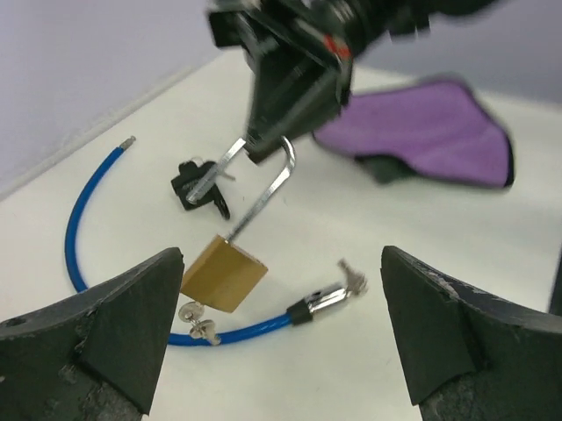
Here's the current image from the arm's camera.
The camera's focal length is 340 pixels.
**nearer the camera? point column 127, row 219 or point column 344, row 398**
Point column 344, row 398 is in front.

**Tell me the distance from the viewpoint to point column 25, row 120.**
Depth: 52.2 cm.

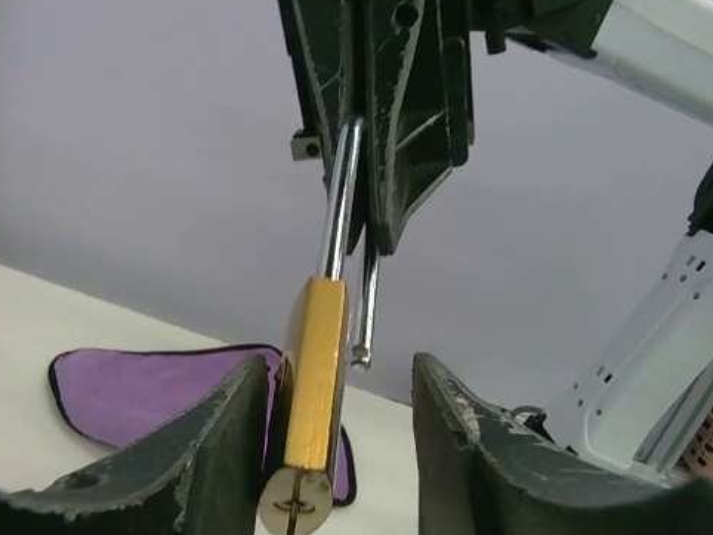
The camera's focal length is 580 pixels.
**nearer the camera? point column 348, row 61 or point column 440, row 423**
Point column 440, row 423 is in front.

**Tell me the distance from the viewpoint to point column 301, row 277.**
Depth: 77.6 cm.

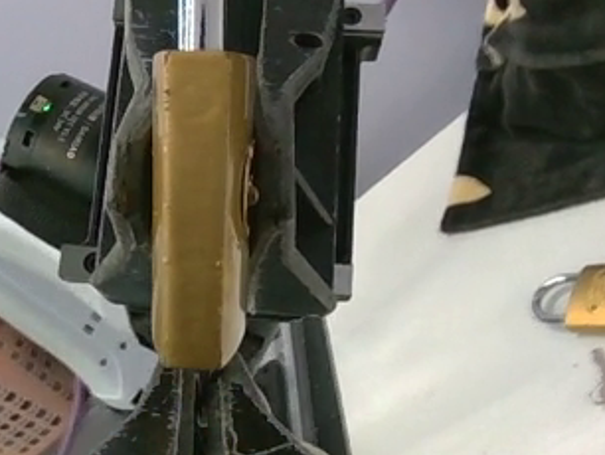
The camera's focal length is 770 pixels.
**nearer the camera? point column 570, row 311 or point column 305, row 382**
Point column 570, row 311 is in front.

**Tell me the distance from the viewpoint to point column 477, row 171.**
Depth: 67.8 cm.

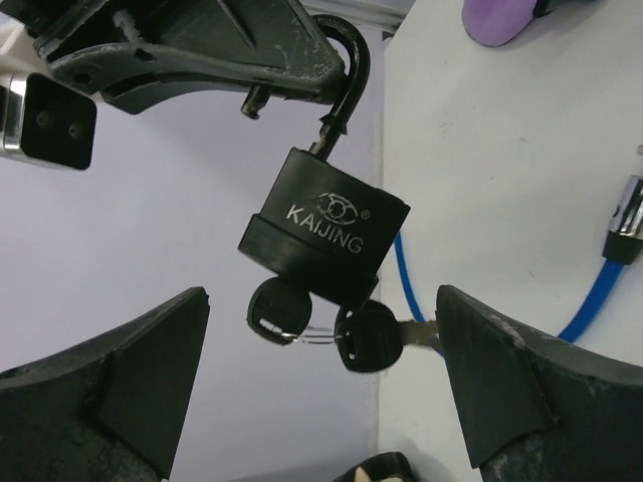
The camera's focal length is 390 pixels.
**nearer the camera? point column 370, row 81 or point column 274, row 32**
Point column 274, row 32 is in front.

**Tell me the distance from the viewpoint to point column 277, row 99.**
Depth: 76.2 cm.

